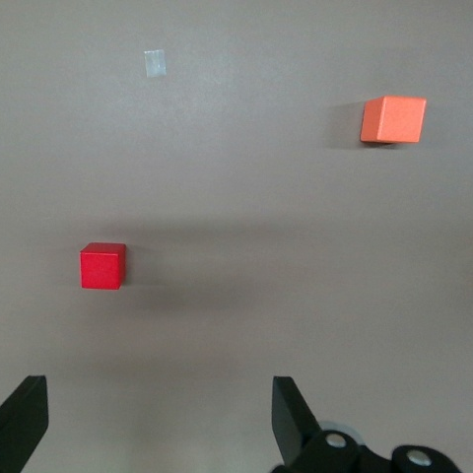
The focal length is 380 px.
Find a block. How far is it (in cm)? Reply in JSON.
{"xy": [393, 117], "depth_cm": 43.0}
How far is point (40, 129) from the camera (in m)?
0.485
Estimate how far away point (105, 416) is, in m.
0.583
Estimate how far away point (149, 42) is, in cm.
46.0
